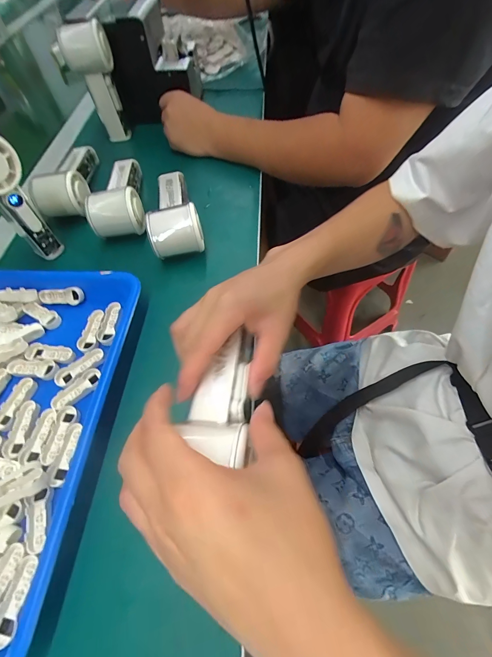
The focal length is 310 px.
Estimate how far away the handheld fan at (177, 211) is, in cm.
40.8
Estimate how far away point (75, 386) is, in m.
0.292
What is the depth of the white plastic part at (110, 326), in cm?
33.6
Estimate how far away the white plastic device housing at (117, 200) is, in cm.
42.5
